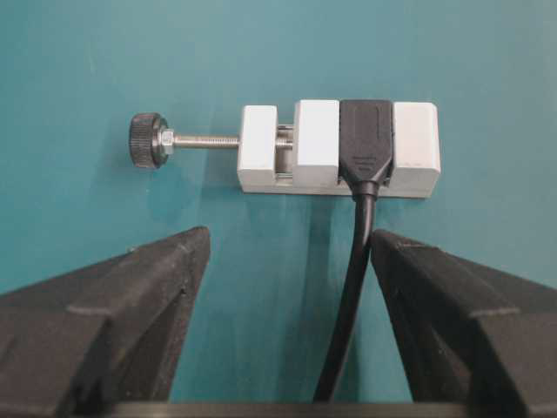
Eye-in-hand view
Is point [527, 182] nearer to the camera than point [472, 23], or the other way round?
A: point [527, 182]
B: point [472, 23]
A
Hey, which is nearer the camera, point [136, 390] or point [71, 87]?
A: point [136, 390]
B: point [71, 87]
A
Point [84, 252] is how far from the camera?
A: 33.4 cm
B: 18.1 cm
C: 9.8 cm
B
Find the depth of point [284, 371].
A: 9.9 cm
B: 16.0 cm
B
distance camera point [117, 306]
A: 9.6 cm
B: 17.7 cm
A
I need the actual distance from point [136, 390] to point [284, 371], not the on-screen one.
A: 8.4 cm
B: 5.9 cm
B
